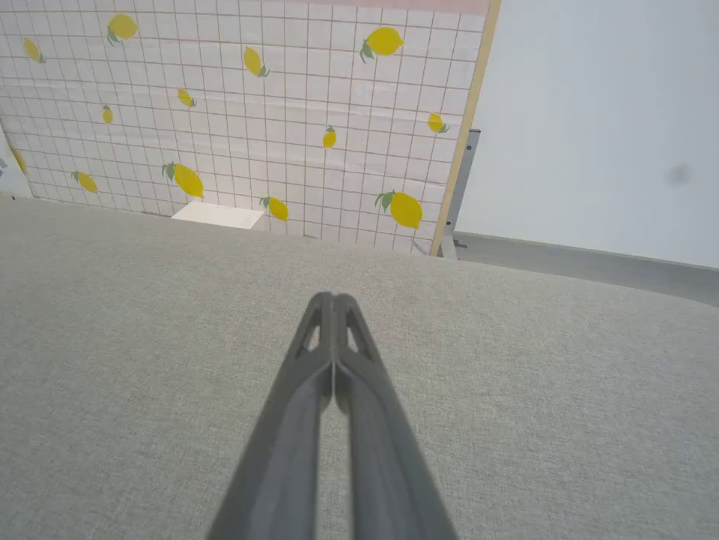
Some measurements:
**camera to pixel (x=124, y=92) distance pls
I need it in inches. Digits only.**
33.7

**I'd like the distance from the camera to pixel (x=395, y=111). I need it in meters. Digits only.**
0.812

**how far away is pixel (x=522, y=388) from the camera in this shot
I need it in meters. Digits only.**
0.285

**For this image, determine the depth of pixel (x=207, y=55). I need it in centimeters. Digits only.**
79.1

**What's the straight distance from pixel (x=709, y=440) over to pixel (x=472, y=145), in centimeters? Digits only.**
82.4

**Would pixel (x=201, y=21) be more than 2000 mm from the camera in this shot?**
no

